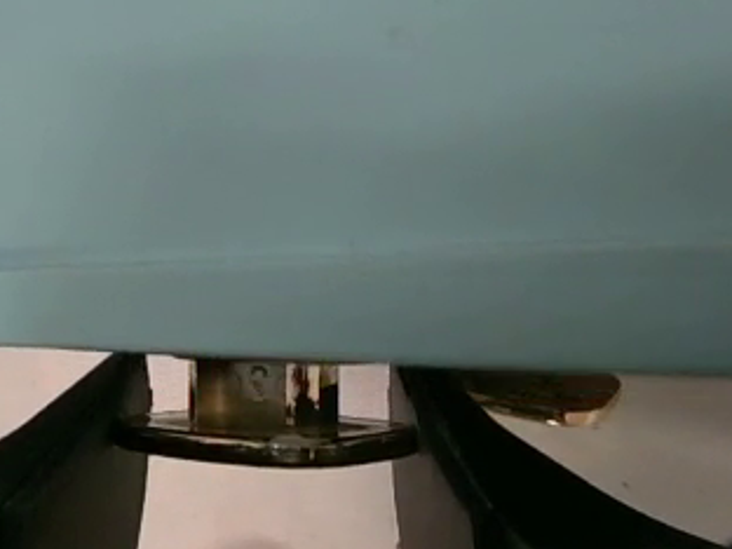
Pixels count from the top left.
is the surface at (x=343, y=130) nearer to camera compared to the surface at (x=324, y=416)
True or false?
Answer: true
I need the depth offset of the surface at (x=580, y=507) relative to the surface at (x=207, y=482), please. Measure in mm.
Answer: -200
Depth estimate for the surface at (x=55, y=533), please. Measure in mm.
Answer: 90
